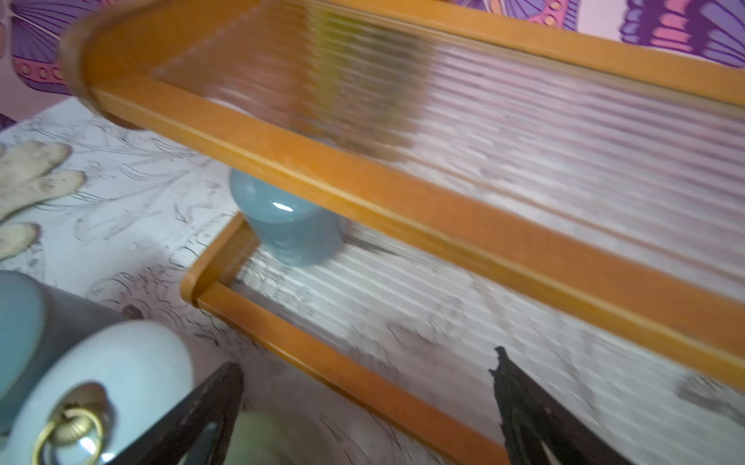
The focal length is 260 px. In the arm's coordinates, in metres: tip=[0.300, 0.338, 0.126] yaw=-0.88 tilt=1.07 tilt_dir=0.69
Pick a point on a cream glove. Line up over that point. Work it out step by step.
Cream glove: pixel (55, 183)
Where the gripper would land: (366, 399)
Error right in the image ≈ -0.334 m
Error up in the image ≈ 0.180 m
Image right, in the arm's axes = (cos(yaw), sin(yaw)) = (cos(-0.88), sin(-0.88)) = (0.637, -0.771)
Image up, in the arm's axes = (-sin(yaw), cos(yaw)) = (0.771, 0.637)
Move = error right * image right + error up * image up = -0.334 * (0.637, -0.771) + 0.180 * (0.771, 0.637) = (-0.074, 0.372) m
Target = tip + move = (0.300, 0.338) + (-0.074, 0.372) = (0.226, 0.710) m
Distance to move = sqrt((-0.074)^2 + 0.372^2) = 0.379 m
Lined up to begin with (within 0.02 m)? 0.379 >= 0.02, so no
